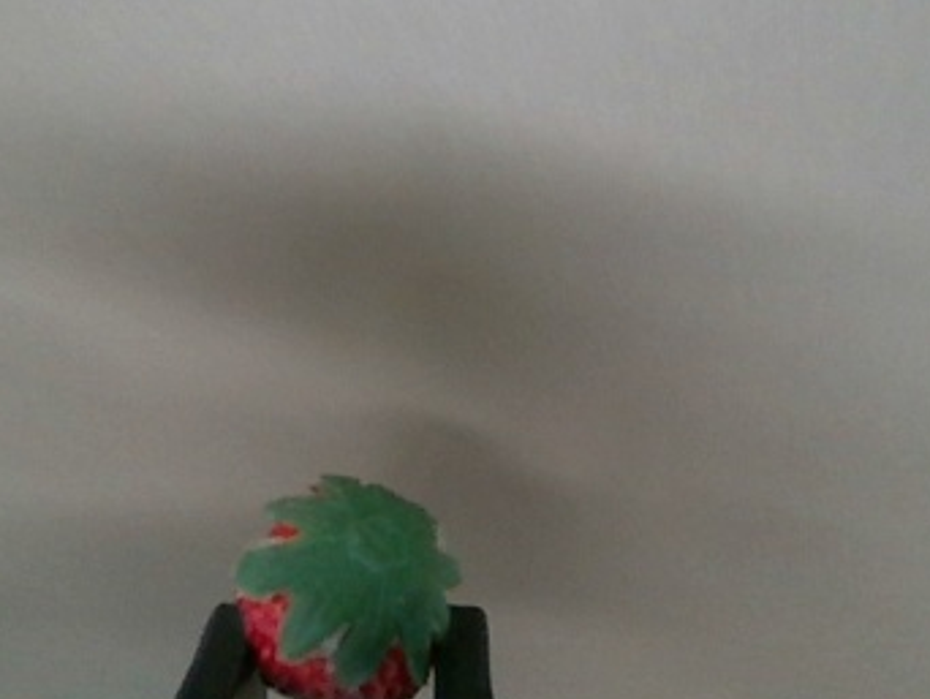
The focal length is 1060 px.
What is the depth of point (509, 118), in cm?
20.9
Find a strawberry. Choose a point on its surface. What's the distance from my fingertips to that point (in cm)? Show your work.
Where the fingertips would meet: at (344, 668), depth ≈ 16.4 cm
Strawberry: at (343, 610), depth ≈ 14.2 cm
Forward = object depth - fingertip depth = 14.2 - 16.4 = -2.2 cm
Right of the fingertips ≈ 0.1 cm
Down from the fingertips ≈ -1.6 cm
Distance = √(forward² + right² + down²) = √((-2.2)² + 0.1² + (-1.6)²) = 2.7 cm
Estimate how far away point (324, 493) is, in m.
0.160
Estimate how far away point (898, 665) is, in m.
0.238
